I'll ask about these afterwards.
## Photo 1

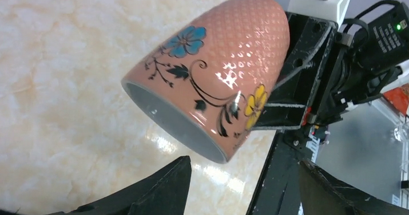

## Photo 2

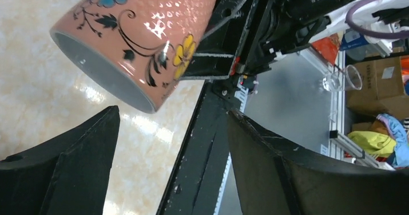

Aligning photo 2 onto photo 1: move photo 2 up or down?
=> Down
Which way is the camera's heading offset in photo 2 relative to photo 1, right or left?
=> Right
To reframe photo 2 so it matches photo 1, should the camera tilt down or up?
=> Up
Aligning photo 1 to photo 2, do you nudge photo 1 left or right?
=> Left
